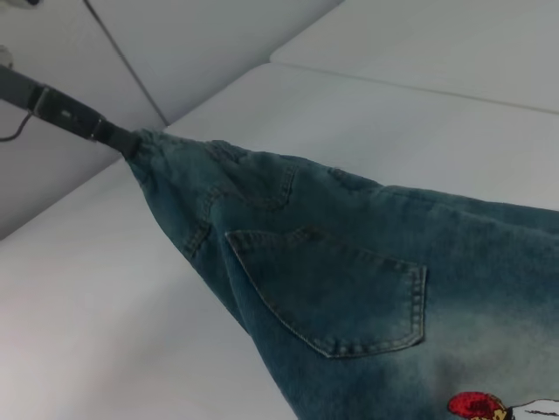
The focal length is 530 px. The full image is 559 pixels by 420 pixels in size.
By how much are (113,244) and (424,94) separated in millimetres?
397

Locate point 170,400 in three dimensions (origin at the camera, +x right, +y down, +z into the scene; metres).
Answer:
(-0.085, 0.140, 0.396)

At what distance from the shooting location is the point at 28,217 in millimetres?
825

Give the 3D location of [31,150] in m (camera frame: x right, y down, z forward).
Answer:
(-0.372, -0.090, 0.784)

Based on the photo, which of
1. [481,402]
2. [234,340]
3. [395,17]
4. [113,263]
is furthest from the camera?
[395,17]

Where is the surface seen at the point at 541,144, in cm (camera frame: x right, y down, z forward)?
(20.7, -5.4, 43.1)

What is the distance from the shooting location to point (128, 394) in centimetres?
42.2

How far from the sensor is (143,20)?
78.9 centimetres

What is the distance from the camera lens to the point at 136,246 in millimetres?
603

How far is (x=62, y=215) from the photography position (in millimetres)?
767

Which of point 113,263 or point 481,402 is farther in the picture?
point 113,263

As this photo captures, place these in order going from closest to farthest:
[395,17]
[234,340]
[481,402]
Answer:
[481,402] < [234,340] < [395,17]

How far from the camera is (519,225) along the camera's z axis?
0.377 m

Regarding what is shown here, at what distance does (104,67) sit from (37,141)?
145 millimetres

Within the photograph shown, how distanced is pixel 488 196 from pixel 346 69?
1.218 ft

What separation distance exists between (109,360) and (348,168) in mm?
285

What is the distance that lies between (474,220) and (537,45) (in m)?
0.265

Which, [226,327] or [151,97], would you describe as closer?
[226,327]

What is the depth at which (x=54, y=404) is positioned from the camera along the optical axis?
453 millimetres

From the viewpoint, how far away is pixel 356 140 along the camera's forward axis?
56.9 centimetres

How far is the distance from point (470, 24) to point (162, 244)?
458mm

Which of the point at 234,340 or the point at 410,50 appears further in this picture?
the point at 410,50

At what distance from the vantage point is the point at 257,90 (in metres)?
0.815
